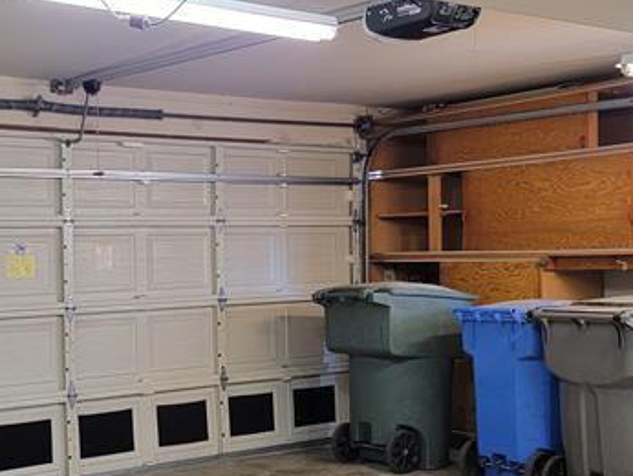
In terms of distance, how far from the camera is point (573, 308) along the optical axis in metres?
5.37

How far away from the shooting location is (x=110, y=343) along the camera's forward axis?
19.8 feet

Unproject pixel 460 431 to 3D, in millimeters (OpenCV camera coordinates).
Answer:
(1035, 1431, 6949)

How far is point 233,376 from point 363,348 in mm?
1045

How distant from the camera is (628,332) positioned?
5.01 metres

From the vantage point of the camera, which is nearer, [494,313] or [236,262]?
[494,313]

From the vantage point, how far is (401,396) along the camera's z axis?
6277mm

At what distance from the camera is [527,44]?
5331 millimetres

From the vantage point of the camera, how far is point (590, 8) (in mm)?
2971

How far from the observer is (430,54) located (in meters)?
5.47

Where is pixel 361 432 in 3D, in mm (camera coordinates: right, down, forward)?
(295, 1361, 6440)

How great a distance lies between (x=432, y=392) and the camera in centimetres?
635

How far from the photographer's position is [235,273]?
22.1 feet

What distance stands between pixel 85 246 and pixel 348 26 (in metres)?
2.41

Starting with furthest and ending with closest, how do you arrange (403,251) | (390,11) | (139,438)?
(403,251)
(139,438)
(390,11)

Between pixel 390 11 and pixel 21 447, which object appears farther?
pixel 21 447

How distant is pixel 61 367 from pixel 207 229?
1.50 metres

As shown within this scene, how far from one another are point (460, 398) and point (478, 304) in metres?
0.73

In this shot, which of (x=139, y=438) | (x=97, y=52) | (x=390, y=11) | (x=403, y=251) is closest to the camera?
(x=390, y=11)

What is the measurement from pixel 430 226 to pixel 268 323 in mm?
1491

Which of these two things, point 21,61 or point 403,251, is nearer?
point 21,61

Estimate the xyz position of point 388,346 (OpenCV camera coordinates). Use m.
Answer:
(0.46, 0.72, 6.13)

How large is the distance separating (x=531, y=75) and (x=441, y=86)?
24.6 inches
